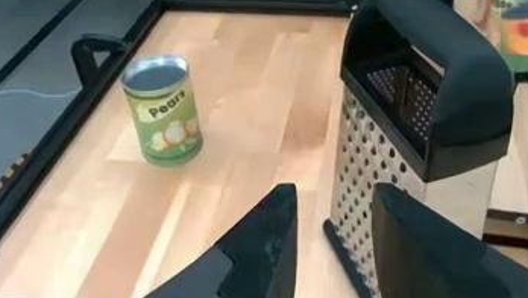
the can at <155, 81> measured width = 6.2 cm
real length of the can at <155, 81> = 11.2 cm
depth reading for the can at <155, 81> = 48.1 cm
